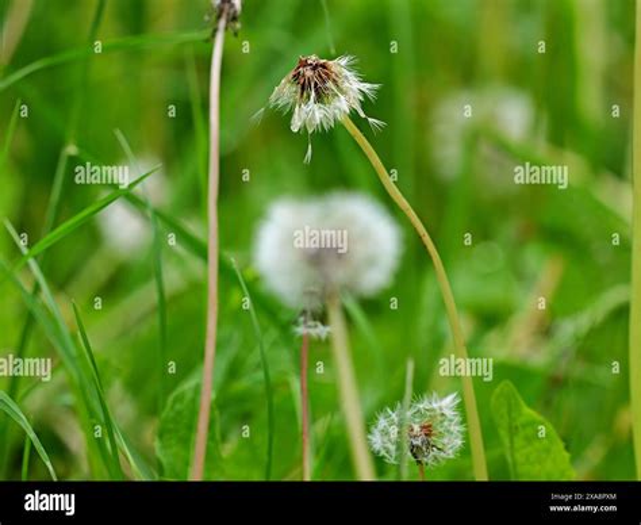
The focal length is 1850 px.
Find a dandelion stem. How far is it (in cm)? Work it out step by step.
Pixel: (211, 252)
Endpoints: (199, 479), (223, 8)
Apparent size = sqrt((223 - 199)**2 + (479 - 8)**2) = 472 px
Actual size ~ 13.2 cm
Depth = focal length * actual size / apparent size = 1850 * 13.2 / 472 = 51.7 cm
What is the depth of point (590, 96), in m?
0.78
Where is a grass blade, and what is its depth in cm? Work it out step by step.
Pixel: (157, 276)
Endpoints: (119, 130), (160, 414)
Apparent size = sqrt((160 - 119)**2 + (414 - 130)**2) = 287 px
Actual size ~ 8.7 cm
Depth = focal length * actual size / apparent size = 1850 * 8.7 / 287 = 56.1 cm
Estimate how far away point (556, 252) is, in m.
0.74
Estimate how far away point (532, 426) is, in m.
0.56
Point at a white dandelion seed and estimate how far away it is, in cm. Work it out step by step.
Pixel: (326, 248)
Endpoints: (254, 257), (399, 238)
Apparent size = sqrt((399 - 254)**2 + (257 - 238)**2) = 146 px
Actual size ~ 5.0 cm
Depth = focal length * actual size / apparent size = 1850 * 5.0 / 146 = 63.4 cm
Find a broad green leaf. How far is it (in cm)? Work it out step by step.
Pixel: (185, 435)
Endpoints: (184, 383), (187, 478)
Apparent size = sqrt((187 - 184)**2 + (478 - 383)**2) = 95 px
Actual size ~ 2.9 cm
Depth = focal length * actual size / apparent size = 1850 * 2.9 / 95 = 56.5 cm
